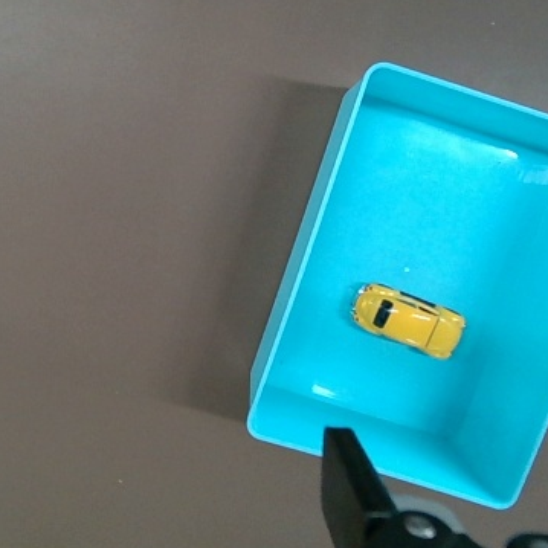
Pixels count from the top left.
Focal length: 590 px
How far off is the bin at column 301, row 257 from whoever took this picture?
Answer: 47.7cm
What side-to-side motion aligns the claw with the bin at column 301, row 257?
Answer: 10.1cm to the right
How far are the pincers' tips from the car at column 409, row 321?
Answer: 42.7cm
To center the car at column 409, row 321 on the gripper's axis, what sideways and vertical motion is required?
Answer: 21.1cm to the right and 7.0cm down
